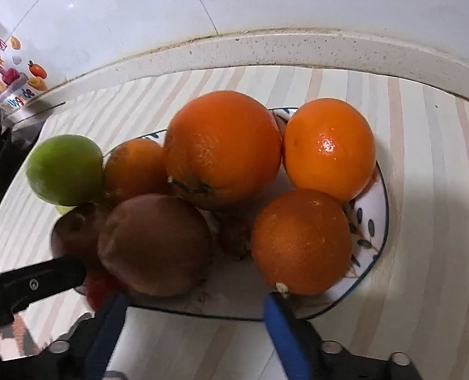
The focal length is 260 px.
Prompt: The red apple at (153, 245) — depth?
Response: roughly 126 mm

Prompt: How much larger is the depth of the surface at (127, 122) than that of the surface at (260, 36)?
Response: roughly 65 mm

Prompt: Please give distance of the plate at (377, 230) from the surface at (260, 36).
Response: roughly 237 mm

Prompt: Could you estimate how far the plate at (377, 230) is from the camera?
Response: roughly 131 mm

Prompt: Compare the surface at (28, 244) with the surface at (202, 180): which one is closer to the camera?
Response: the surface at (202, 180)

Prompt: Seen from the camera, which is farther off, the surface at (179, 53) or the surface at (214, 180)?
Response: the surface at (179, 53)

Prompt: Camera distance of the surface at (386, 355)?
Response: roughly 112 mm

Prompt: I'd like to know the distance between the surface at (179, 53) and the red apple at (153, 245).
Response: roughly 288 mm

